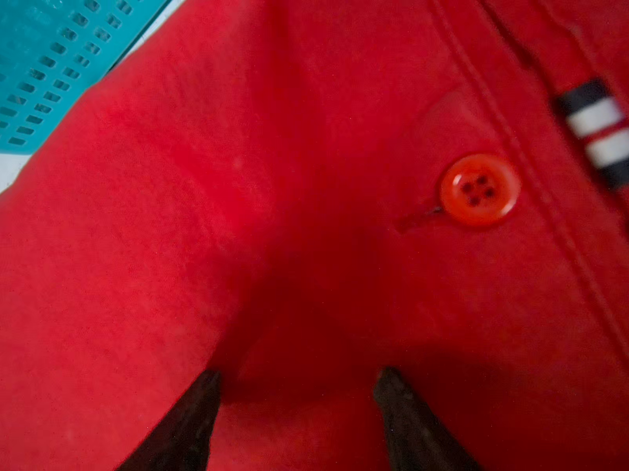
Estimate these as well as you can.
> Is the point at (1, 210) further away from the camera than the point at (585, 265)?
Yes
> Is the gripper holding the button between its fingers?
No, the button is not between the gripper's fingers.
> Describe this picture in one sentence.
A close view of red fabric with a four-hole button and a black-and-white striped trim, with two dark gripper tips at the bottom and part of a turquoise perforated basket in the top left corner.
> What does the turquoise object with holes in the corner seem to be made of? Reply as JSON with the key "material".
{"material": "plastic"}
